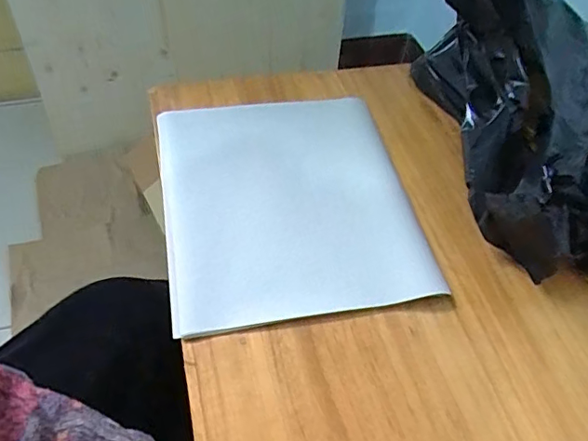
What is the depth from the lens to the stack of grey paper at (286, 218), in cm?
48.6
